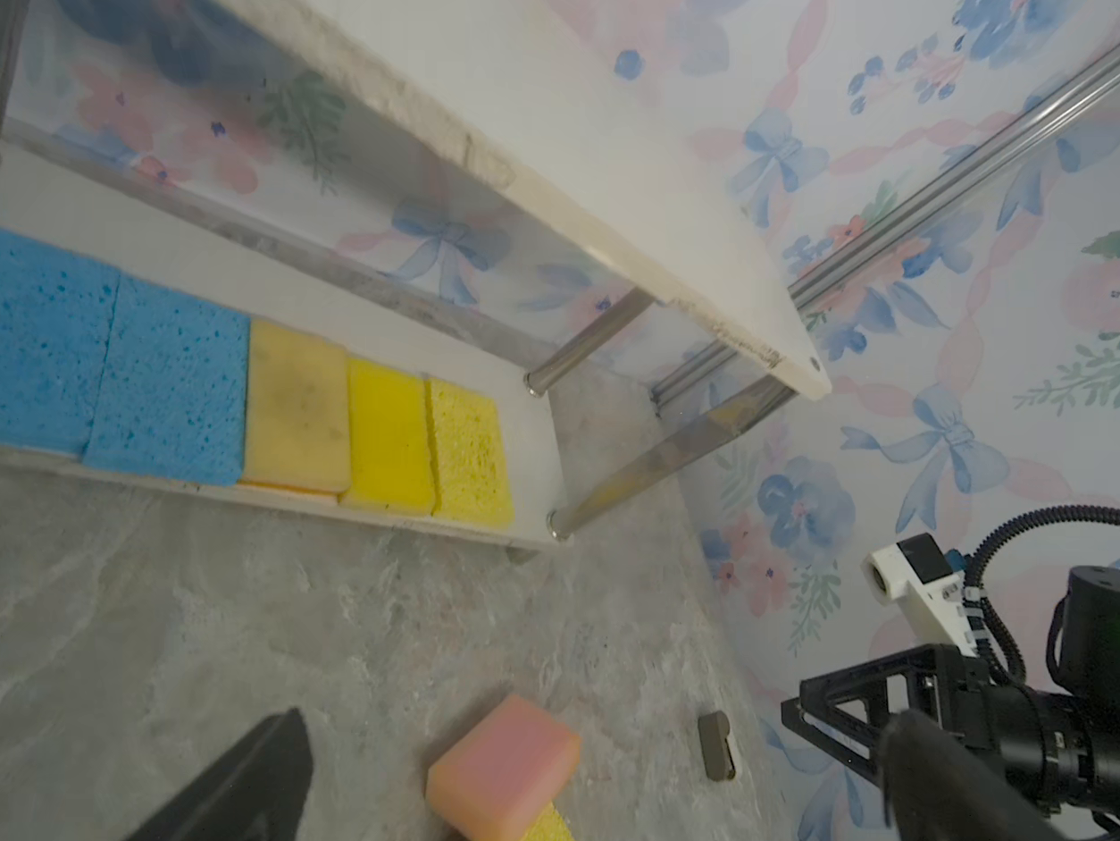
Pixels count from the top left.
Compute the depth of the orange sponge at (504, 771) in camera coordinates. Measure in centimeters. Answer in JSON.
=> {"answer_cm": 44.1}
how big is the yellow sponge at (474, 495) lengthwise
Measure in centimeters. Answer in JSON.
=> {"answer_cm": 11.9}
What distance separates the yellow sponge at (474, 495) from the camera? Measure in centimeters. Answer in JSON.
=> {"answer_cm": 50.8}
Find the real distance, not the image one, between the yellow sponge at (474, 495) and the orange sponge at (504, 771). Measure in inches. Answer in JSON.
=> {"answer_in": 7.7}
